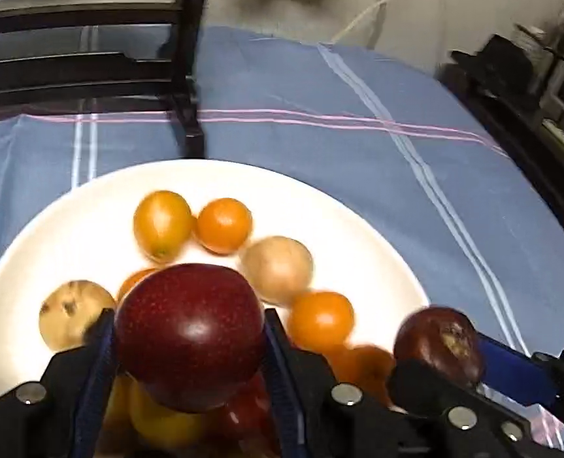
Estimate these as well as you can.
depth order pixel [355, 261] vs pixel [161, 393] - farther - pixel [355, 261]
line length pixel [161, 14] to pixel [197, 379] - 28.9 centimeters
viewer distance to pixel [31, 363] - 16.4 centimeters
closer to camera (pixel [197, 379] vs pixel [470, 16]) - pixel [197, 379]
camera range to pixel [279, 126] - 36.8 centimeters
Euclidean pixel [31, 363]–pixel [279, 126] - 28.9 centimeters
